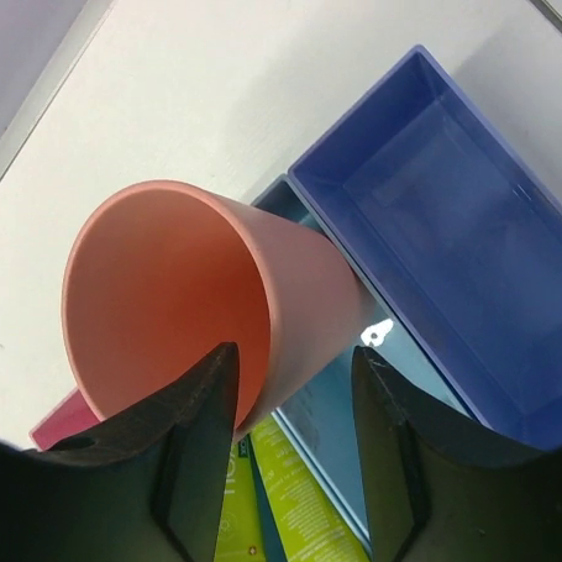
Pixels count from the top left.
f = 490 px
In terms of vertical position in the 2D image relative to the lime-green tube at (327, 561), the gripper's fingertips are further up.
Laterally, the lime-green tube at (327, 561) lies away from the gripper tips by 1.4 cm to the right.
